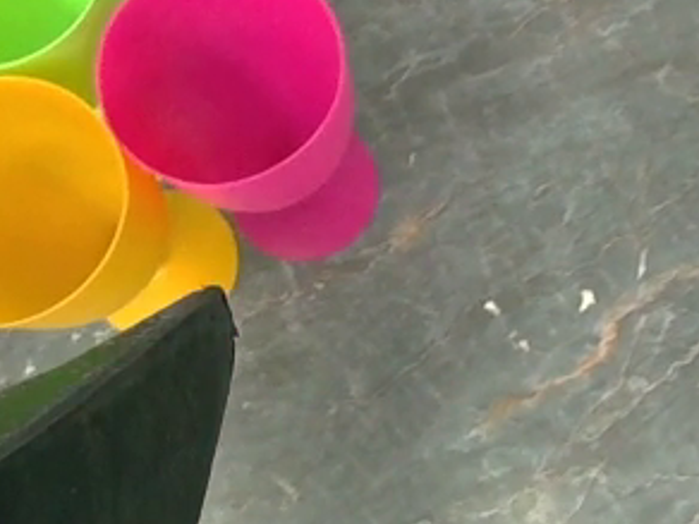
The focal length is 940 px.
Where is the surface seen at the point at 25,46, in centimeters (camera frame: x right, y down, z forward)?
(-13.5, -9.2, 41.7)

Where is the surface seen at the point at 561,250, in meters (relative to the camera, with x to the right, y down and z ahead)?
(0.107, -0.006, 0.461)

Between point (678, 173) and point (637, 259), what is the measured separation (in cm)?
5.1

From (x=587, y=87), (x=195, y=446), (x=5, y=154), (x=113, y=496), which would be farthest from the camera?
(x=587, y=87)

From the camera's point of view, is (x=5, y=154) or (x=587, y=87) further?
(x=587, y=87)

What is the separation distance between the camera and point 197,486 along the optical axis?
140mm

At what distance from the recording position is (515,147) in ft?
1.550

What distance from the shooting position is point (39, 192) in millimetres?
391

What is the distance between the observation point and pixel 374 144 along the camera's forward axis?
0.482 metres

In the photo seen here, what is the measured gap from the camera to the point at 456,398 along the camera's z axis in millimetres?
456

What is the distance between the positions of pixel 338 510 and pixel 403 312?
0.324 feet

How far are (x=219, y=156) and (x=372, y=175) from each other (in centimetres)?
9.2

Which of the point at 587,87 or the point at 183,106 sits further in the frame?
the point at 587,87

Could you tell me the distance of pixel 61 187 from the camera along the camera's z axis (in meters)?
0.398

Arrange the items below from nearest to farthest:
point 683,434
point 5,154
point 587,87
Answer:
point 5,154
point 683,434
point 587,87

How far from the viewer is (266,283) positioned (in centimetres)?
47.7

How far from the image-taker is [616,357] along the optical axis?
0.449m

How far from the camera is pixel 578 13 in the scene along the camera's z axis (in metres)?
0.480

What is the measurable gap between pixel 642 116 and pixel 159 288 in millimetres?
255

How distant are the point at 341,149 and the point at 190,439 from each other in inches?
8.82

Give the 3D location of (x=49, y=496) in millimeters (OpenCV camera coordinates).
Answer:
(-29, 23, 97)

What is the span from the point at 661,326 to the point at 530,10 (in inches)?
7.08

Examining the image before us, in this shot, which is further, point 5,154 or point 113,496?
point 5,154
